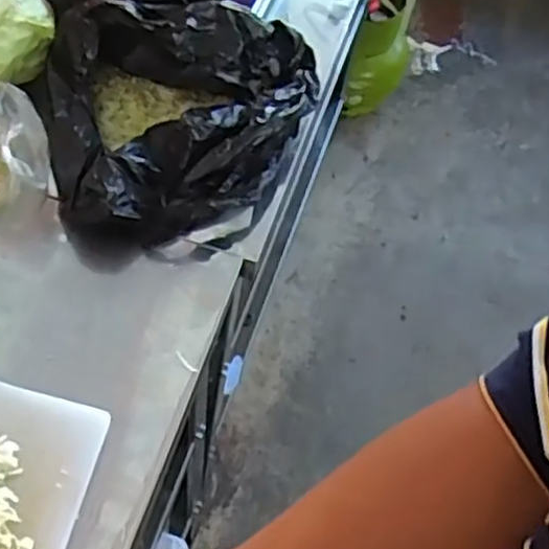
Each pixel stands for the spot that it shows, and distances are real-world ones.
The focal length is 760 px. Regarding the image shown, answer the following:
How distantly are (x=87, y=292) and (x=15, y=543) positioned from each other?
217 millimetres

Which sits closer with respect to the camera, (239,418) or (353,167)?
(239,418)

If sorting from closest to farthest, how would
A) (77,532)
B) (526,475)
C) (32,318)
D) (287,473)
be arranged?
(526,475)
(77,532)
(32,318)
(287,473)

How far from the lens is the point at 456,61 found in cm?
203.4

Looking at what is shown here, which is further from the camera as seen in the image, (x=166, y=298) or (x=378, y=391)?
(x=378, y=391)

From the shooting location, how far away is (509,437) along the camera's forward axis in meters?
0.393

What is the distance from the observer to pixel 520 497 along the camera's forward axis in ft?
1.283

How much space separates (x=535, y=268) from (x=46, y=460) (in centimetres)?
128.7

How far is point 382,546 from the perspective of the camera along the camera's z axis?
0.401 m

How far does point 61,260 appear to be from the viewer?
2.288ft

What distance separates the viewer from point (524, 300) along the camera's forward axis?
1.609 meters

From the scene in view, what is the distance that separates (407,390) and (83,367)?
3.179ft

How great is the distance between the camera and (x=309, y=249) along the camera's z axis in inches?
63.89

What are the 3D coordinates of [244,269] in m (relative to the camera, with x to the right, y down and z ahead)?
(-0.030, -0.006, 0.733)

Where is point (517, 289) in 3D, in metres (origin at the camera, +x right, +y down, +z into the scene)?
(0.486, 0.025, 1.621)

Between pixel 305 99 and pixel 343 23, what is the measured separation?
0.660ft

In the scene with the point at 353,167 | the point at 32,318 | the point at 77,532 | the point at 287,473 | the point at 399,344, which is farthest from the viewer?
the point at 353,167

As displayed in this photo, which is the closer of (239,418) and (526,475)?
(526,475)

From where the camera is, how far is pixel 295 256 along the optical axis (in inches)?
63.37

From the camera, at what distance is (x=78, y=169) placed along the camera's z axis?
0.682 meters

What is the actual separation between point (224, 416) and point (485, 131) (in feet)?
3.244

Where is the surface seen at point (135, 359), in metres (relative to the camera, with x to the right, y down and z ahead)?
(-0.118, 0.071, 0.642)

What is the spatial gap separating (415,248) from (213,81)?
100.4 cm
